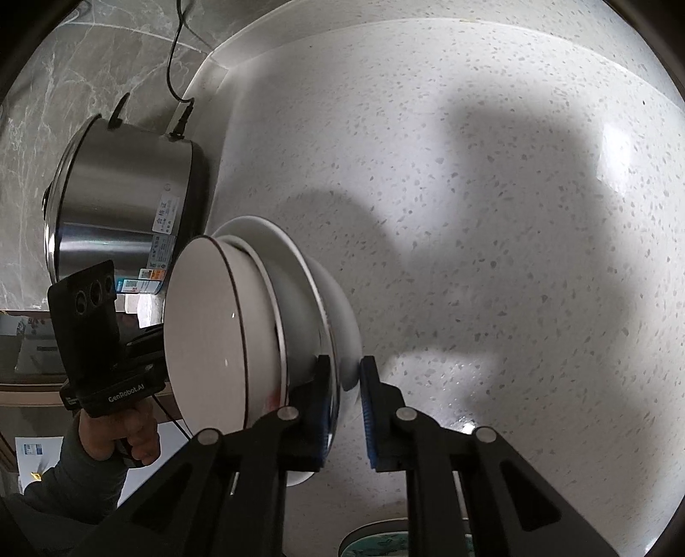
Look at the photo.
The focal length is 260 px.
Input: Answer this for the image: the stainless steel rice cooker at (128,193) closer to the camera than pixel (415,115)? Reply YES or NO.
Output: NO.
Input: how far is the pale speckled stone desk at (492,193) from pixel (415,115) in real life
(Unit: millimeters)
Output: Measured in 3D, the distance from pixel (415,115) to the pale speckled stone desk at (492,193) is 73 millimeters.
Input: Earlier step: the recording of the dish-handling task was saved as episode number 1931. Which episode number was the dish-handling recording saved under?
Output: It was saved as episode number 1931.
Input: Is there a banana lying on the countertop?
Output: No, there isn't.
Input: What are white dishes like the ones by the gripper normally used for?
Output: They are normally used for holding and serving food.
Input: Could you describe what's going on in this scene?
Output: A black gripper is closing around the edge of some white dishes held over a pale speckled countertop, while a hand works a second black gripper on the left. A shiny metal pot-like appliance with a cord stands near a grey marbled wall.
